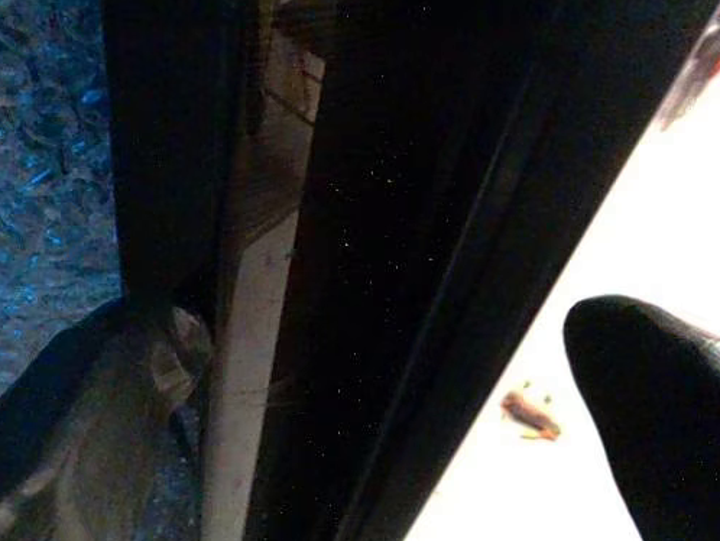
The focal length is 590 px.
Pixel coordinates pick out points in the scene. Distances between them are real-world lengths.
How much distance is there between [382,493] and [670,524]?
77 mm

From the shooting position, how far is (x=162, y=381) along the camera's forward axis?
8.4cm

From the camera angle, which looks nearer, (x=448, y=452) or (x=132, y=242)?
(x=132, y=242)

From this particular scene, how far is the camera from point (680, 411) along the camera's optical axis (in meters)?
0.076

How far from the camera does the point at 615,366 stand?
91mm

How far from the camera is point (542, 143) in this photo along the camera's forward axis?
3.44 inches

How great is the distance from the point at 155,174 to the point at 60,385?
1.37 inches

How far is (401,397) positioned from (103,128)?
0.243 feet

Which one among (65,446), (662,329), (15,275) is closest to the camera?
(65,446)

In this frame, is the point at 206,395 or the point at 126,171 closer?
the point at 126,171

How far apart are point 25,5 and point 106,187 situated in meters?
0.029

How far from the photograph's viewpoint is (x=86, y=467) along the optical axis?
6.0cm

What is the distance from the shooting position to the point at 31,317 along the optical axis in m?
0.111

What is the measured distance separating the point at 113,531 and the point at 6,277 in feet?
0.198

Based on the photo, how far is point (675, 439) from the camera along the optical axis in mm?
77

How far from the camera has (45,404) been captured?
2.41 inches

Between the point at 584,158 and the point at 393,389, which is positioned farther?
the point at 393,389

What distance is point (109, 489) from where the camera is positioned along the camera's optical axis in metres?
0.065

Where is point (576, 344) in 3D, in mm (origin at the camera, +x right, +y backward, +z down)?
(38, -103, 13)

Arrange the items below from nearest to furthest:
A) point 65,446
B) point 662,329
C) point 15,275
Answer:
1. point 65,446
2. point 662,329
3. point 15,275

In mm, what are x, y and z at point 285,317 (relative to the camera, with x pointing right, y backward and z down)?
(-15, -114, 9)

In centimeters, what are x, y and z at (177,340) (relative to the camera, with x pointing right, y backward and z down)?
(-2.8, -8.9, 1.1)
